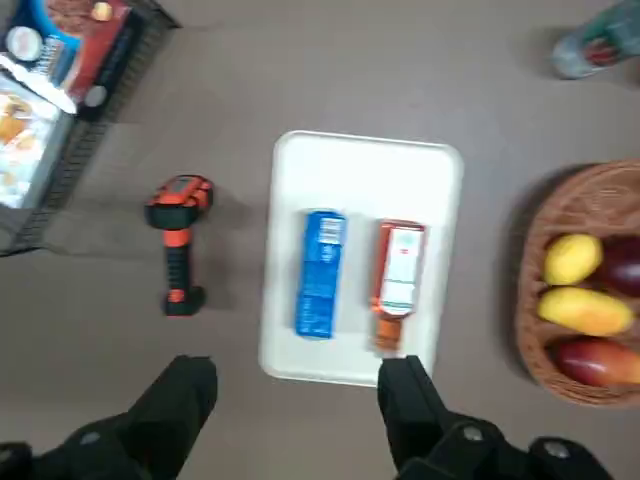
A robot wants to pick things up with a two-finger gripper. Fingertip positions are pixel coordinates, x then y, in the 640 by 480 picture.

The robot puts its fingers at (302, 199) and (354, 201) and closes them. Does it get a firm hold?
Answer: No

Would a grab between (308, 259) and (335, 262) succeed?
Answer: No

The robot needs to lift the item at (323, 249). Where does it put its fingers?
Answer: [[295, 269], [346, 274]]

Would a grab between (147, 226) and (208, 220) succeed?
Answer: Yes

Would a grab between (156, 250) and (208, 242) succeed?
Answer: Yes

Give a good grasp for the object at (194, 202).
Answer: [[163, 248], [200, 245]]

